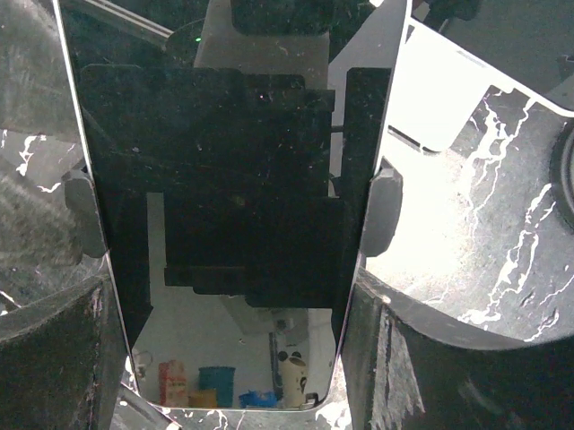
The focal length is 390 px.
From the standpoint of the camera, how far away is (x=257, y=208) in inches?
3.77

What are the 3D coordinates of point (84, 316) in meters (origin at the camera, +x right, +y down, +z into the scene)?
(-0.050, 0.025, 0.091)

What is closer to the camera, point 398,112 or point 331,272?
point 331,272

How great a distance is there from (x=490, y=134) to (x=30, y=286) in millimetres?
373

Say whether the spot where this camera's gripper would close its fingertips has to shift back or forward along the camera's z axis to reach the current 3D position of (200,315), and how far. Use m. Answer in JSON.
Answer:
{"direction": "back", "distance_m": 0.036}

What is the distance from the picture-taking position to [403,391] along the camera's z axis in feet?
0.266

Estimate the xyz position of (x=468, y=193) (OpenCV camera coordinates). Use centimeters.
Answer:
(13.2, -1.6, 29.4)

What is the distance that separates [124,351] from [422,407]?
9.3 centimetres

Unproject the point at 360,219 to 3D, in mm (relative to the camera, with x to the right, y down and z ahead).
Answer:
(18, 1, 99)

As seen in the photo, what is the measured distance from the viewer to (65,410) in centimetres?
8.2

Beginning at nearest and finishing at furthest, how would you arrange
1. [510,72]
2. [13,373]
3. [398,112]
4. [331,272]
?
[13,373] → [331,272] → [510,72] → [398,112]

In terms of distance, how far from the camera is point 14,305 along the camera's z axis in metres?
0.297

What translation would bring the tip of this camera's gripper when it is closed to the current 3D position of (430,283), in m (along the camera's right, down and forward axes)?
(0.124, 0.031, 0.145)

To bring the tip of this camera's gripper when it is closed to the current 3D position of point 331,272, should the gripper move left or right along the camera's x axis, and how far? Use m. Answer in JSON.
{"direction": "right", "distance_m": 0.032}

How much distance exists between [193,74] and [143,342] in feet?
0.267

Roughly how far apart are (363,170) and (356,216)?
0.040ft

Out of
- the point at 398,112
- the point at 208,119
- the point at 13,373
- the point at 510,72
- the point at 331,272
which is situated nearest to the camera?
the point at 13,373

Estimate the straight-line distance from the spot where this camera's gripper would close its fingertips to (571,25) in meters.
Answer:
0.206

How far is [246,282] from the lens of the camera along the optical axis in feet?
0.349

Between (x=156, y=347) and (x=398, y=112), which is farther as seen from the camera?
(x=398, y=112)

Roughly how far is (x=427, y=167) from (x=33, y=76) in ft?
0.834

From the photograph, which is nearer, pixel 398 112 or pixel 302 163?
pixel 302 163

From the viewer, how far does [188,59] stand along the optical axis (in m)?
0.079

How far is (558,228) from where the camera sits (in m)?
0.293

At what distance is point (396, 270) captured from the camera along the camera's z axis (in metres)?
0.293

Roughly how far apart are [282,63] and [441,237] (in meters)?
0.246

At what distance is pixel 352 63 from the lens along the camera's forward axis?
0.082 metres
